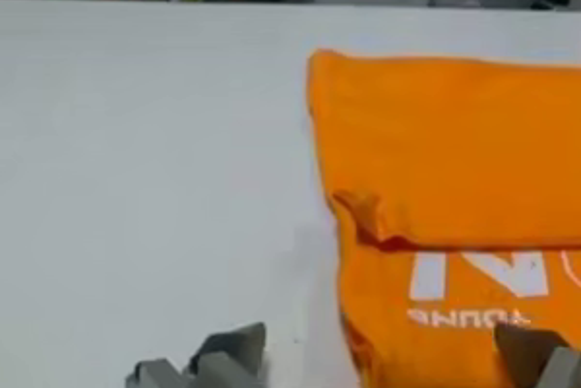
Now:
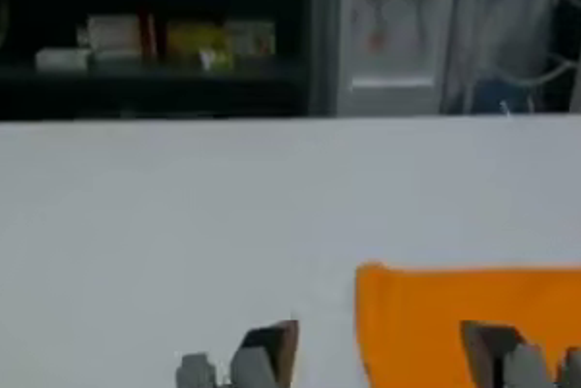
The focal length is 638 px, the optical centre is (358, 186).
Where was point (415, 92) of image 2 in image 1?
hidden
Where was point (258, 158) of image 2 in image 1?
[210, 35]
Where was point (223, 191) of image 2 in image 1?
[164, 63]
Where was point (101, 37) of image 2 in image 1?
out of view
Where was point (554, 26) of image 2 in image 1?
out of view
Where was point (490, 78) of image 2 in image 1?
hidden
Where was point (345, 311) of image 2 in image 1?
[306, 184]
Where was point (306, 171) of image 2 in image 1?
[267, 49]
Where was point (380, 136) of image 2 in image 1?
[356, 21]
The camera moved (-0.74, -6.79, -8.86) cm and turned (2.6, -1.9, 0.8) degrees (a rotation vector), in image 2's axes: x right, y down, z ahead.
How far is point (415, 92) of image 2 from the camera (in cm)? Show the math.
Match in image 1: hidden, so can't triangulate
Depth by eye ~ 174.4 cm
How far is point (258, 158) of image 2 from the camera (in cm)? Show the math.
Match in image 1: (210, 35)
Lens distortion: small
With the camera's turn undone = (210, 35) rotated by (-2.6, 1.9, -0.8) degrees = (232, 68)
Parallax in y = 68 - 158 = -90 px
Pixels from centre = 68 - 186 = -118 px
Depth = (focal length * move down - pixels from centre * move ahead) / parallax = (638 * (-6.79) - (-118) * (-8.86)) / (-90) = (-4332.02 - 1045.48) / (-90) = -5377.5 / (-90) = 59.8 cm
